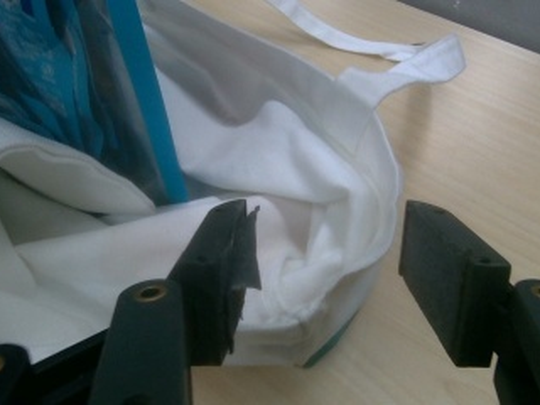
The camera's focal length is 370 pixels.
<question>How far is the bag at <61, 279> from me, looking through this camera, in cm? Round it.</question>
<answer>17 centimeters.</answer>
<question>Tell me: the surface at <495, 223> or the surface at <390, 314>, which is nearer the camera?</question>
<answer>The surface at <390, 314>.</answer>
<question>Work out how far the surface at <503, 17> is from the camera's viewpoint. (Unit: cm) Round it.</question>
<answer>167 centimeters.</answer>
